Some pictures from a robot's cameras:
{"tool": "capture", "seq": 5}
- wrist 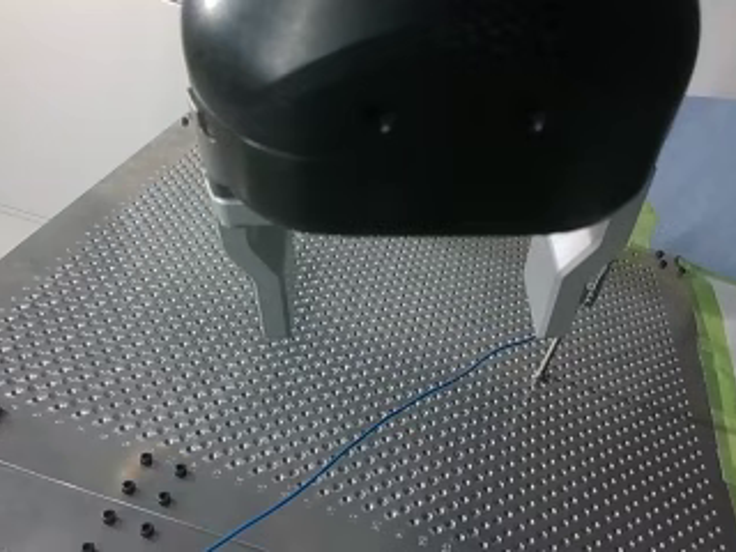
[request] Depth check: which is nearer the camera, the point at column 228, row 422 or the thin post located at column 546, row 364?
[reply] point at column 228, row 422
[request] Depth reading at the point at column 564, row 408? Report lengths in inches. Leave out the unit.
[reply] 29.4
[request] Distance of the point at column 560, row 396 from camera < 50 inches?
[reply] Yes
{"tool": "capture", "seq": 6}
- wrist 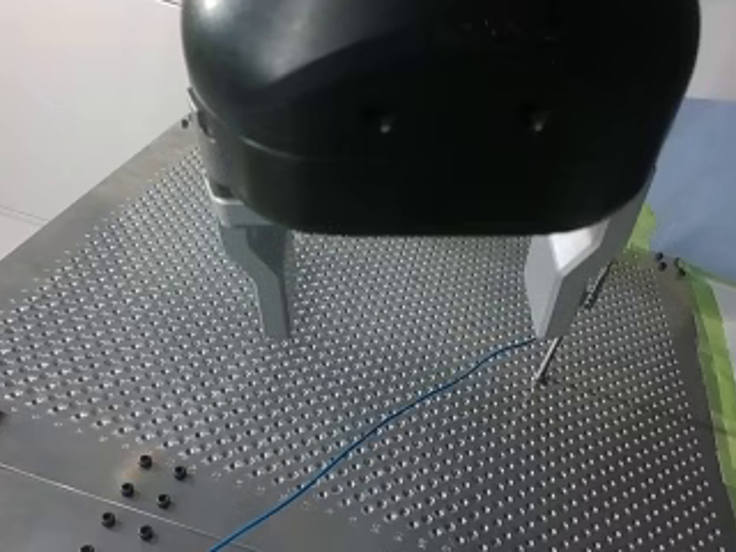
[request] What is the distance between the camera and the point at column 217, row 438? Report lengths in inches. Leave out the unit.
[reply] 24.0
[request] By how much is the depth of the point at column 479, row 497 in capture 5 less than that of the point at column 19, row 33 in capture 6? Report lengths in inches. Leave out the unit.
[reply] 41.1
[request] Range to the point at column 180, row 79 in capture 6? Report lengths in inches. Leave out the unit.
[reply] 64.7
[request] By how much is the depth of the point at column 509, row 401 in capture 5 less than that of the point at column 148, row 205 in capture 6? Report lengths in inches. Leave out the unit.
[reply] 6.3
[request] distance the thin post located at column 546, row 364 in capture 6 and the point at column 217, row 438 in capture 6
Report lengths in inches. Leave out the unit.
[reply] 14.5
